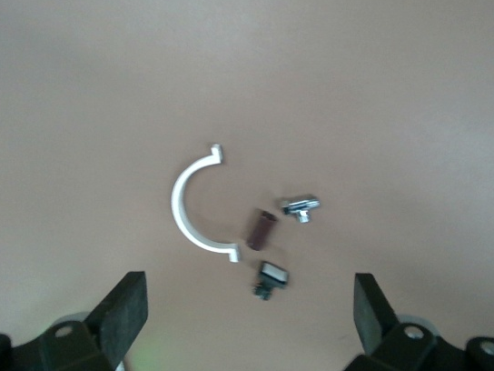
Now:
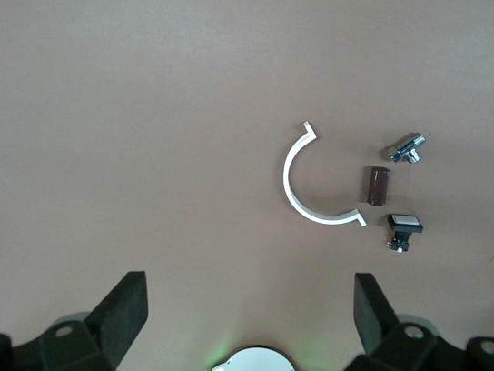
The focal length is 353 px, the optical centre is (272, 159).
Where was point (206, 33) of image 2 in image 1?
[155, 22]
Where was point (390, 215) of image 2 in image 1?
[263, 261]
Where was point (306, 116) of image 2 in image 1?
[219, 139]
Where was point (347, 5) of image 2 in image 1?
[295, 53]
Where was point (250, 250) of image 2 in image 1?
[121, 242]
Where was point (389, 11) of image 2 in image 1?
[330, 75]
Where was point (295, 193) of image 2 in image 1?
[184, 206]
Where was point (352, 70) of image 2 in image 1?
[278, 114]
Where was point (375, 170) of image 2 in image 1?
[264, 215]
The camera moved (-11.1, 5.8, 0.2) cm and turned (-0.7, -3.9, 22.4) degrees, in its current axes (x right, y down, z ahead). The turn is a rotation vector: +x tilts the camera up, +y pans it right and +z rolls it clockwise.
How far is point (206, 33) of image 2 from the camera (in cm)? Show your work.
Match in image 1: (155, 22)
Lens distortion: small
With the camera's turn undone = (155, 22) rotated by (0.7, 3.9, -22.4) degrees = (137, 70)
Parallax in x = 137 - 206 = -69 px
Pixels from centre = 137 - 272 = -135 px
Depth = (focal length × move right - pixels from centre × move ahead) / parallax = (353 × (-11.1) - (-135) × 0.2) / (-69) = (-3918.3 - (-27)) / (-69) = -3891.3 / (-69) = 56.4 cm
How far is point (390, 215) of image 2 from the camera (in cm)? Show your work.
Match in image 1: (263, 261)
Lens distortion: small
With the camera's turn undone = (263, 261) rotated by (0.7, 3.9, -22.4) degrees = (325, 248)
Parallax in x = 325 - 390 = -65 px
Pixels from centre = 325 - 272 = 53 px
Depth = (focal length × move right - pixels from centre × move ahead) / parallax = (353 × (-11.1) - 53 × 0.2) / (-65) = (-3918.3 - 10.6) / (-65) = -3928.9 / (-65) = 60.4 cm
